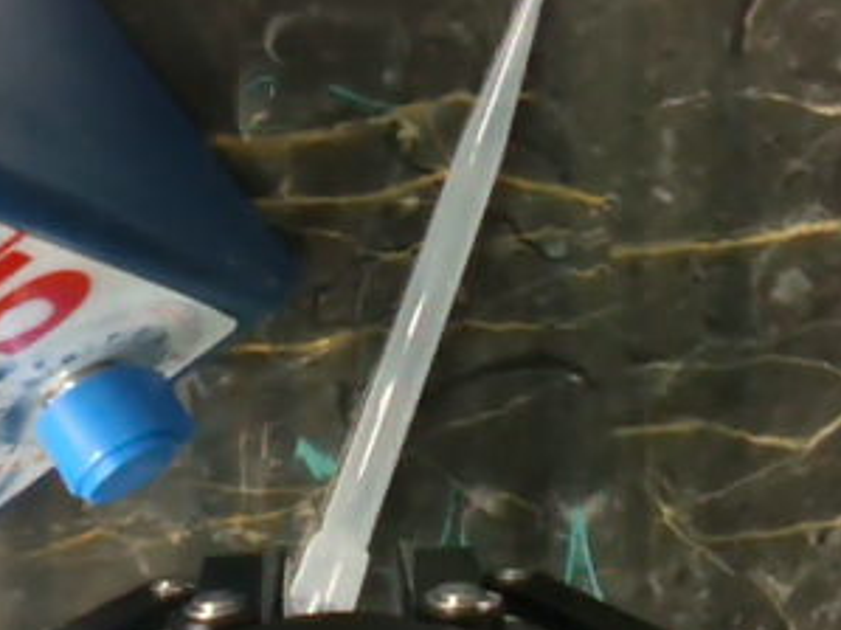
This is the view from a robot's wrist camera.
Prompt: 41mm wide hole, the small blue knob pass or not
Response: Yes

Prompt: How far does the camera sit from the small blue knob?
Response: 204mm

